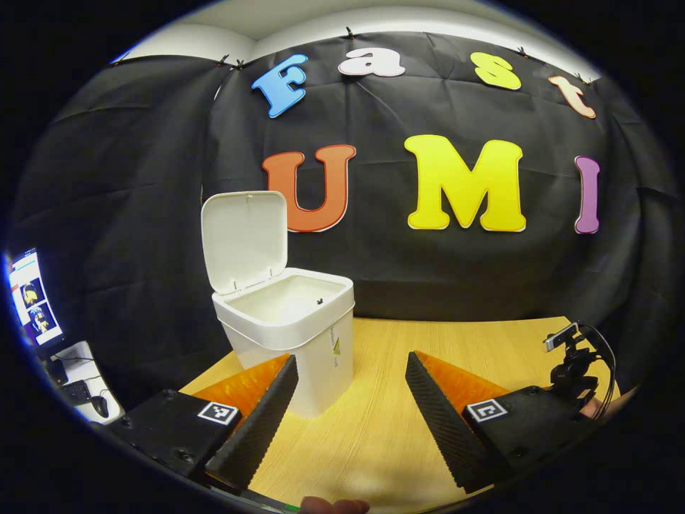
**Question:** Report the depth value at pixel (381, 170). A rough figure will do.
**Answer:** About 59 cm.

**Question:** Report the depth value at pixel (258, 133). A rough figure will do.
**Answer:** About 66 cm.

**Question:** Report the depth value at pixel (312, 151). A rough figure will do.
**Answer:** About 63 cm.

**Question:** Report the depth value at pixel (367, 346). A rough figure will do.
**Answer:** About 60 cm.

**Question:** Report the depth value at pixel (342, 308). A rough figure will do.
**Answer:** About 37 cm.

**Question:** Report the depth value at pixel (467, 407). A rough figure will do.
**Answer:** About 6 cm.

